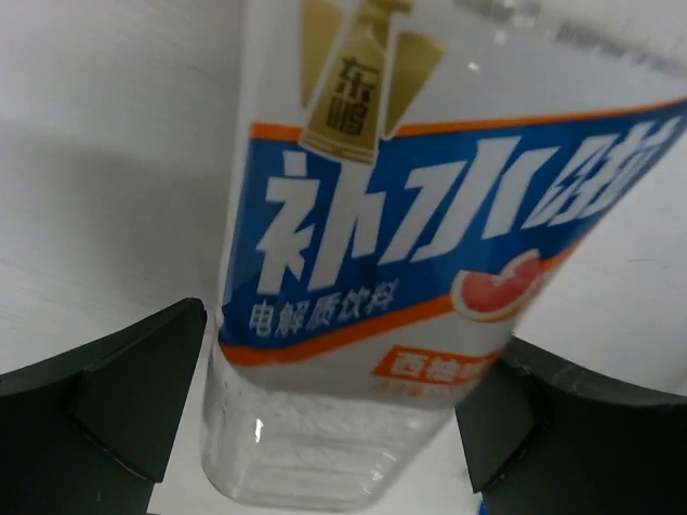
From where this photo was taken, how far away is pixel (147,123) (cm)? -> 11.3 centimetres.
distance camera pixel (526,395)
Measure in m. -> The depth is 0.082 metres.
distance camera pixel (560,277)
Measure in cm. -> Somewhere near 15.4 centimetres.
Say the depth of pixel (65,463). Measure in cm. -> It's 7.3 centimetres away.
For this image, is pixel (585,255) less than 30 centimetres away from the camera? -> yes
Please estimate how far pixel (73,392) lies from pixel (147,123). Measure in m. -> Straight line: 0.071 metres.
